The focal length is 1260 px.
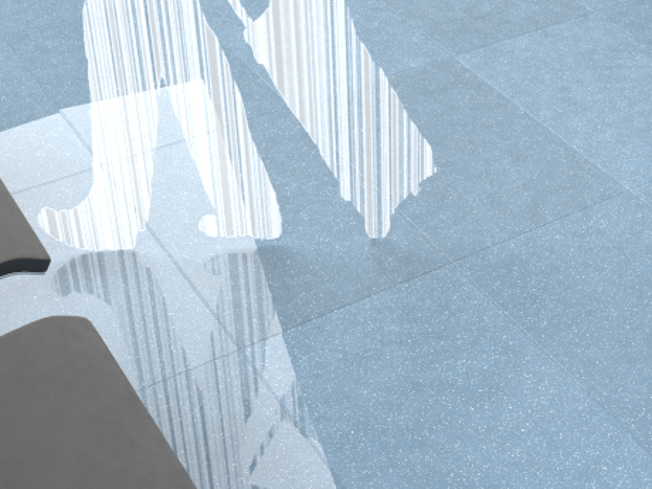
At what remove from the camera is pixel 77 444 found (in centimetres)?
176

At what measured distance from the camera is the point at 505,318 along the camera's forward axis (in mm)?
2525

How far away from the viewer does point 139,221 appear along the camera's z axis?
271 centimetres

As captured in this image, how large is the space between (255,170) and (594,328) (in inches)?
30.1

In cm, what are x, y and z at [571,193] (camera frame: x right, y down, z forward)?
(56, -11, 285)

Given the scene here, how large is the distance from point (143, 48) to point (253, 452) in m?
0.79

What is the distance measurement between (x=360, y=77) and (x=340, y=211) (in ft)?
1.38

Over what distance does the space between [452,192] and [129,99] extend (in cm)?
78

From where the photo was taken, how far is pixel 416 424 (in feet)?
7.58

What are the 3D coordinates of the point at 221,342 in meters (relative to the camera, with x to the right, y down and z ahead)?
(-0.20, 0.19, 2.51)

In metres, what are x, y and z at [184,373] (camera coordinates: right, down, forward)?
(-0.26, 0.24, 2.45)

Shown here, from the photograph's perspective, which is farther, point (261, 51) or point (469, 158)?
point (469, 158)

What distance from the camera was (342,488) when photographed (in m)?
2.21

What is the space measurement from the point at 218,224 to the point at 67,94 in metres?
0.78

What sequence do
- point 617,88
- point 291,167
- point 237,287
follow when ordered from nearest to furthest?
point 237,287
point 291,167
point 617,88

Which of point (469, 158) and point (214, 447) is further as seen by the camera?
point (469, 158)

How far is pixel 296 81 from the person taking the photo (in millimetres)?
2503

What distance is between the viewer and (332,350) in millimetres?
2476

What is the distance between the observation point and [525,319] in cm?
252

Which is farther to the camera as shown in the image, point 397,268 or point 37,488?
point 397,268

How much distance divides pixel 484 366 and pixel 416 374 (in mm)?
132

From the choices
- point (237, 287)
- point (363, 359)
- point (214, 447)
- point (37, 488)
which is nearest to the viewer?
point (37, 488)

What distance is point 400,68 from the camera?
3.32m
